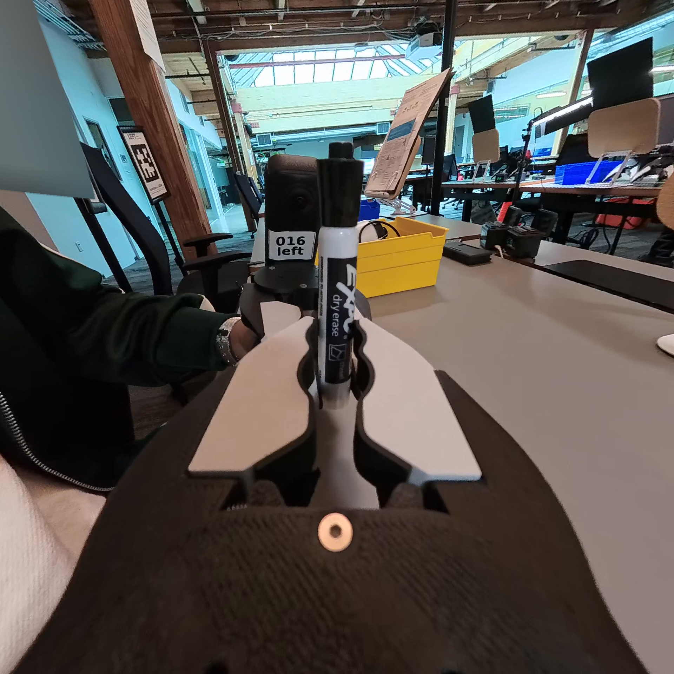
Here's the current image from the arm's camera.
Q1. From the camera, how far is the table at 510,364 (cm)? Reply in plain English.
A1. Relative to the camera, the table at 510,364 sits at a depth of 32 cm.

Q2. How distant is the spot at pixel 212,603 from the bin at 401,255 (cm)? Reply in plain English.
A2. distance from the bin at 401,255 to the spot at pixel 212,603 is roughly 49 cm

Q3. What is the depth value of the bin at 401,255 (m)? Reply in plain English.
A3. The bin at 401,255 sits 0.48 m from the camera.

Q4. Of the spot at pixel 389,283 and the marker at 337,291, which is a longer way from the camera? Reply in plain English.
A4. Of the spot at pixel 389,283 and the marker at 337,291, the more remote from the camera is the spot at pixel 389,283.

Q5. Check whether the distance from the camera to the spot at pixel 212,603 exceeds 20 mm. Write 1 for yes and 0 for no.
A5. 1

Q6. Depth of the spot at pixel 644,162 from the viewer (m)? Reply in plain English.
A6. Along the camera's viewing axis, the spot at pixel 644,162 is 1.55 m out.

